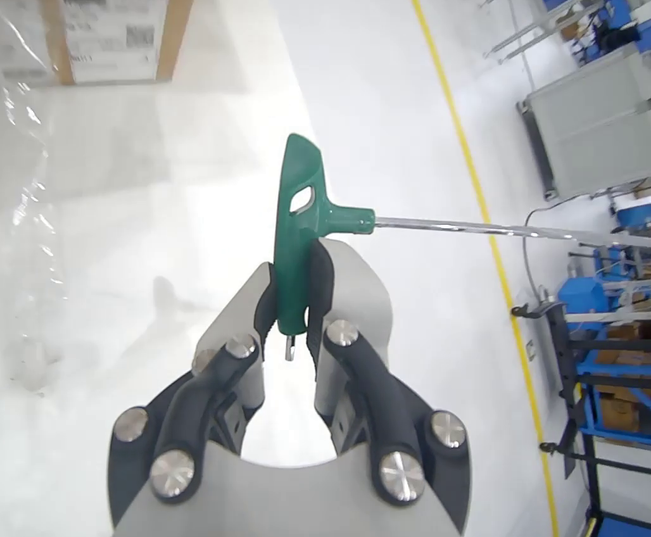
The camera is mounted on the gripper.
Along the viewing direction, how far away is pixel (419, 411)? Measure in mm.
77 millimetres.
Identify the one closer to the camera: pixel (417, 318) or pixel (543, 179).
Pixel (417, 318).
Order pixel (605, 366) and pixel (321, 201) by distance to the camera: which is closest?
Pixel (321, 201).
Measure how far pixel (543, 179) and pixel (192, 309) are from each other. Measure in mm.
3309 millimetres.
